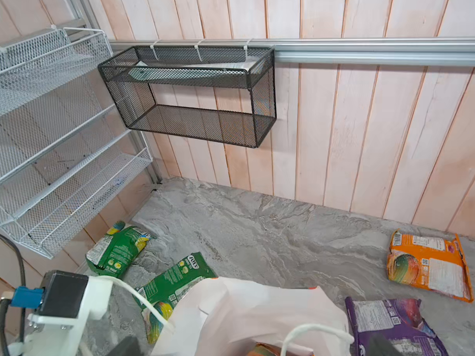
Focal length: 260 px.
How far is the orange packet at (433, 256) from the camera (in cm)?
52.0
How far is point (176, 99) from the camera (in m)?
0.682
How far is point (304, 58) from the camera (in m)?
0.462
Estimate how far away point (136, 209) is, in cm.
80.0
